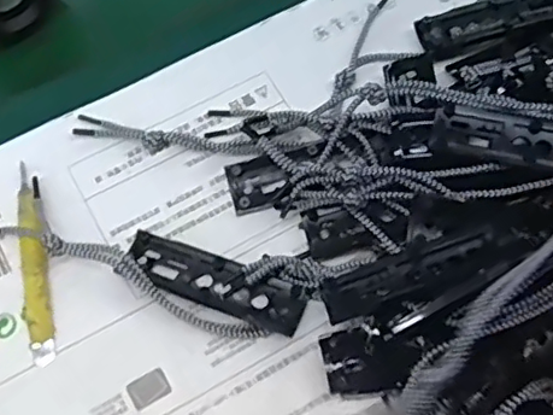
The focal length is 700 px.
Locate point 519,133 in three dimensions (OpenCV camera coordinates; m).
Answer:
(0.124, -0.038, 0.360)

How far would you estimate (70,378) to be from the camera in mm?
355

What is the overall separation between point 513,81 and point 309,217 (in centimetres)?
14.1

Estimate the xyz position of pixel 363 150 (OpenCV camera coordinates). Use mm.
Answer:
(48, -32, 387)

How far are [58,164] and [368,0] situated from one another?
21.7cm

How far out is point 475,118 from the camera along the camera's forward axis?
0.365 metres

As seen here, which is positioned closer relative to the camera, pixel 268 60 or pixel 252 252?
pixel 252 252

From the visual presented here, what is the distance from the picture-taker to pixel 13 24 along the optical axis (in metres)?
0.436

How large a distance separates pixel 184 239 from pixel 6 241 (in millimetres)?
97

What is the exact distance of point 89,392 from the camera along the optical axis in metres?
0.352

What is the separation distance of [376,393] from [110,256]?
15.2 centimetres

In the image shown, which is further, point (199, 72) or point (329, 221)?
point (199, 72)

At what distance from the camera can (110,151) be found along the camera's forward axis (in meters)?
0.404

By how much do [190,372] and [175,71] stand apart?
18.3 centimetres

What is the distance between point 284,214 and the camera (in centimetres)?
38.3

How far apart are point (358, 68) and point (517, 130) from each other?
0.108 m

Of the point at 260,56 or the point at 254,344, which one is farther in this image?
the point at 260,56

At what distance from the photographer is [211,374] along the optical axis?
1.169ft

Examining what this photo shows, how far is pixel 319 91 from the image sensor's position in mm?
426

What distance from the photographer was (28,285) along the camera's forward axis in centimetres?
37.0

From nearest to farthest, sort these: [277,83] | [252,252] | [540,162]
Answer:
[540,162], [252,252], [277,83]

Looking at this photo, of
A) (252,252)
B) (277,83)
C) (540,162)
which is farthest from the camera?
(277,83)

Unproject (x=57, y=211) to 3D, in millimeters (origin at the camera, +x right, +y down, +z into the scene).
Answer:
(-122, 2, 389)
